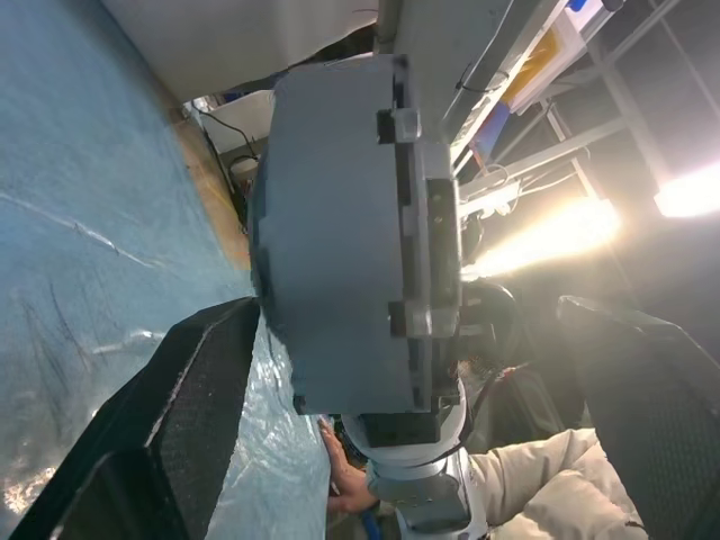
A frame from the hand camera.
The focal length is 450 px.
Measure how much further back the spot at 226,244 is relative to the closed housing at 348,248. Measure in inches. No need to be exact.
around 23 inches

The spot at 149,322: more than 5 inches from the lens or not? (Y/N)
Y

Could you estimate how far the spot at 306,263 is from the camera in inches? No need to be exact.
around 3 inches

Give me the depth of the spot at 316,199. Measure in inches. No need to be exact.
around 3 inches

From this vantage point, how far off is the spot at 420,341 in inches? No need to be exact.
around 4 inches

From the camera's point of view, is the spot at 115,20 more than 15 inches away? (Y/N)
Y

Find the distance between the spot at 300,308 and the camera. Measure in inches. No need to be exact.
around 3 inches

